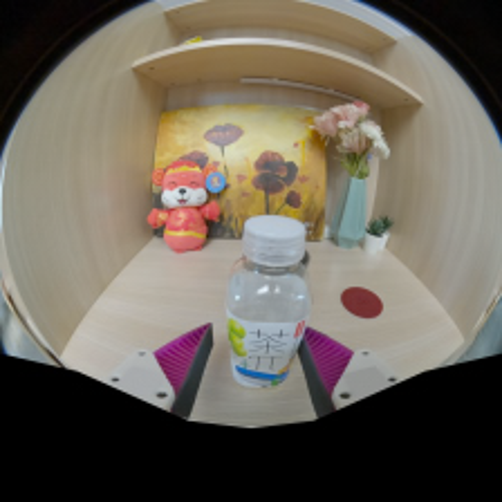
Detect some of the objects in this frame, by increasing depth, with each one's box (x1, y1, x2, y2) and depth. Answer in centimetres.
1. red round coaster: [341, 287, 383, 318]; 31.6 cm
2. pink flower bouquet: [312, 101, 390, 179]; 37.8 cm
3. red plush toy: [148, 159, 220, 253]; 40.6 cm
4. teal vase: [332, 177, 368, 249]; 48.2 cm
5. small potted plant: [363, 215, 394, 253]; 48.2 cm
6. yellow flower painting: [155, 105, 327, 240]; 48.7 cm

